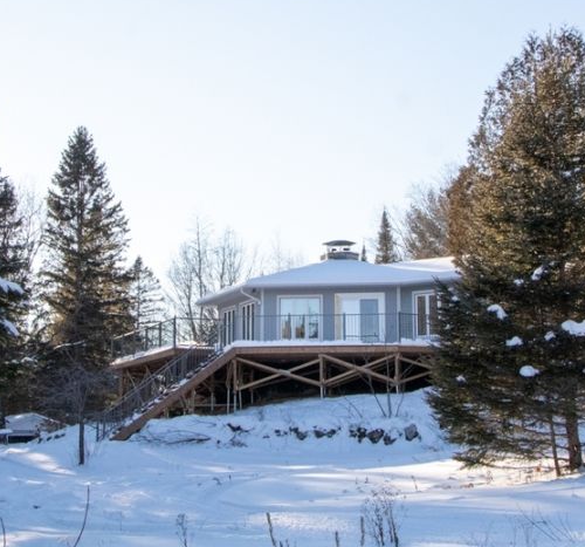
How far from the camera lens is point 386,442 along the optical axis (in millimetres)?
19514

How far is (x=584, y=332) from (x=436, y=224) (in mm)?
31119

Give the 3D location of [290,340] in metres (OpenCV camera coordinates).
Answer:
(-0.05, 1.98, 25.17)

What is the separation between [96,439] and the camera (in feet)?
68.5

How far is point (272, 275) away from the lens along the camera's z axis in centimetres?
2620

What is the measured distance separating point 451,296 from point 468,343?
100 centimetres

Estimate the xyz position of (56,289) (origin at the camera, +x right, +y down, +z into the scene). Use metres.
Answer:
(-10.19, 0.70, 36.33)

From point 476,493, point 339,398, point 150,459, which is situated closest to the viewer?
point 476,493

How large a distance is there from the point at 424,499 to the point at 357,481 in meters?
3.02

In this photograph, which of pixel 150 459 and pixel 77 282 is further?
pixel 77 282

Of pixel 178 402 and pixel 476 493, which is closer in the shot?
pixel 476 493

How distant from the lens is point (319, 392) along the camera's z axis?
26.0 metres

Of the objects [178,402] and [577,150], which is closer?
[577,150]

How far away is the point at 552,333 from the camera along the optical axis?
35.9 feet

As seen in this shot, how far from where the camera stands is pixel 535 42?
90.4ft

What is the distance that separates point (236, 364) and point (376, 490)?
12353mm

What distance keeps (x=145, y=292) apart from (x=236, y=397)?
2762cm

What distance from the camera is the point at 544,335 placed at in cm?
1106

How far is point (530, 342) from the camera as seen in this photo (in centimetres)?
1114

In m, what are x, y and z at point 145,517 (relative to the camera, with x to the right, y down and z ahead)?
(-1.99, 3.29, 11.60)

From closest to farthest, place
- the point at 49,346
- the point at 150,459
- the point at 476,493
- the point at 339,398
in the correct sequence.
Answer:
1. the point at 476,493
2. the point at 150,459
3. the point at 339,398
4. the point at 49,346

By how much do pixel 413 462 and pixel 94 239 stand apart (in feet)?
78.4

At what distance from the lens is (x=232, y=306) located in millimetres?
29760
